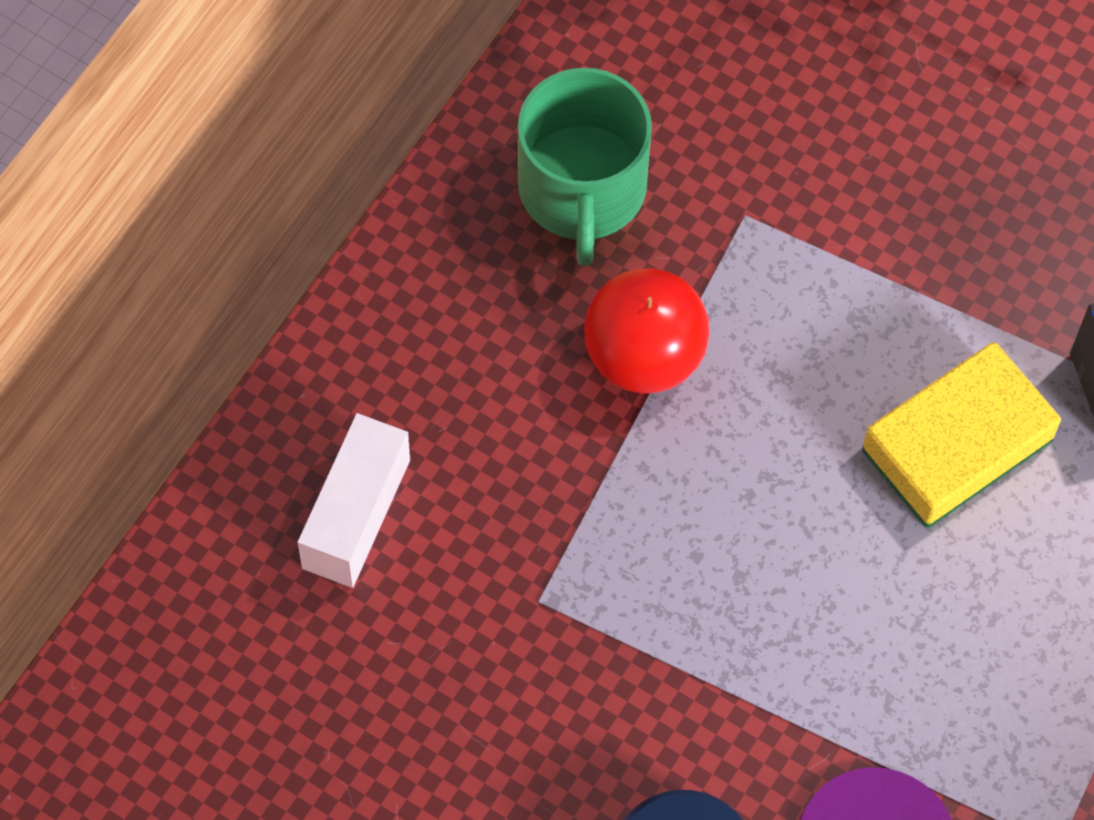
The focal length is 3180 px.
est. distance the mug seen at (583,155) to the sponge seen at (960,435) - 0.31 m
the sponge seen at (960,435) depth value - 1.96 m
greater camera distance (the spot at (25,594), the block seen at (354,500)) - The spot at (25,594)
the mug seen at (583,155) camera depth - 2.07 m
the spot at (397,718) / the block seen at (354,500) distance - 0.13 m
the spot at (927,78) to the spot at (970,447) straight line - 0.28 m
